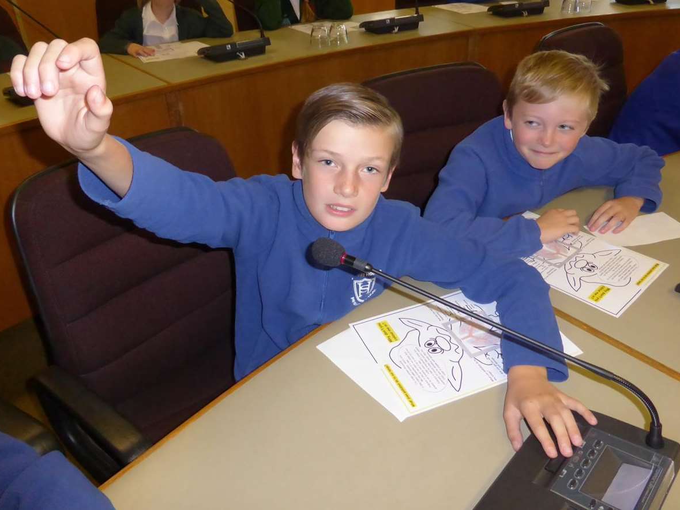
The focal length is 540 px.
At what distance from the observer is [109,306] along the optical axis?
3.29ft

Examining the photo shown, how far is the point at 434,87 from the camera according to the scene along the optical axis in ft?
4.85

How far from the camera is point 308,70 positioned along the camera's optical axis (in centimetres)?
244

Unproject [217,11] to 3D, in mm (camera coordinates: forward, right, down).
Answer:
(2937, -668, -1328)

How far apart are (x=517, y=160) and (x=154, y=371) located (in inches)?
41.4

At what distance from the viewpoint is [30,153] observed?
6.01ft

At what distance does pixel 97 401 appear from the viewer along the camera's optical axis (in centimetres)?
89

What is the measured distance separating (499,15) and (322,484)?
2902mm

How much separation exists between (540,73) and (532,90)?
4 centimetres

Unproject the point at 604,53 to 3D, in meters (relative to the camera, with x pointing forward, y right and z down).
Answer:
(2.02, 1.00, -0.76)

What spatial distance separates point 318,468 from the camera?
0.72 meters

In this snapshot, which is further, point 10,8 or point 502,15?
point 10,8

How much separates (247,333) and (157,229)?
414 mm

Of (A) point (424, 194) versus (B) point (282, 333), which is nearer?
(B) point (282, 333)

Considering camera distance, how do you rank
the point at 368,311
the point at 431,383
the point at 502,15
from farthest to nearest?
the point at 502,15
the point at 368,311
the point at 431,383

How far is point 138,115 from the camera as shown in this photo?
6.70ft

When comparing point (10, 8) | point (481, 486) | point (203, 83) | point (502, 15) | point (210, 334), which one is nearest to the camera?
point (481, 486)

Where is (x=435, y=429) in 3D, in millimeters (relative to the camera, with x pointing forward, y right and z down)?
(777, 138, 252)

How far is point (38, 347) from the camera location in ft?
6.53

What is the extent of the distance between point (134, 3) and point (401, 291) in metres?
2.82

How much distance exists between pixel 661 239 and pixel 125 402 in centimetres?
122

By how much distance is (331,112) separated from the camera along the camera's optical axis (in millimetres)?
986
